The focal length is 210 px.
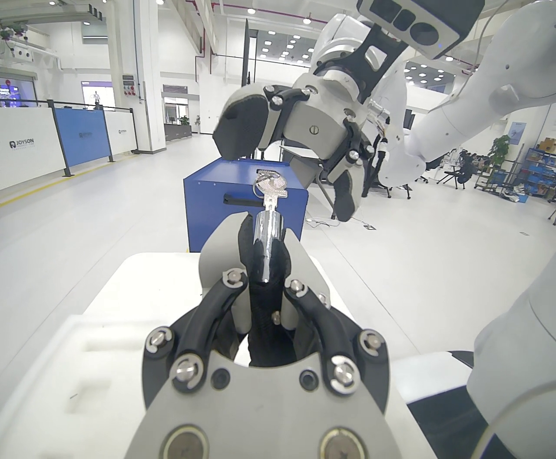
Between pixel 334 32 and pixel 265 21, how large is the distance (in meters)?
7.140

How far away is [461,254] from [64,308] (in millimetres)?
3468

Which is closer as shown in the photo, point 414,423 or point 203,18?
point 414,423

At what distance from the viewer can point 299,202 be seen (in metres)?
0.687

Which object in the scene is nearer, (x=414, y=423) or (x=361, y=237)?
(x=414, y=423)

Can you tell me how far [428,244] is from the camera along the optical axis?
7.657 ft

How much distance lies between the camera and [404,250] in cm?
215.1

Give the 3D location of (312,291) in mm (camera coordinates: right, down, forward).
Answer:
(19, 24, 87)

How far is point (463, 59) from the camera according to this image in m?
4.762

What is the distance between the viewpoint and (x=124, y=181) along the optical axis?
129.67 inches

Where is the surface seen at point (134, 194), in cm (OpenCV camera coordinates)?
(-180.6, -53.3, 281.0)

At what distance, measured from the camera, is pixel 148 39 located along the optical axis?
407.2 cm

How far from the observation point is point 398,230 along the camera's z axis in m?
2.610

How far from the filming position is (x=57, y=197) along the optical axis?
249.8 centimetres

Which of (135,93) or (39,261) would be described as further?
(135,93)

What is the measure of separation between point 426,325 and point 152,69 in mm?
6478

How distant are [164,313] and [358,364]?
1.555 ft

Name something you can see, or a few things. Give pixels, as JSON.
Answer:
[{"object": "key", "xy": [271, 185]}]
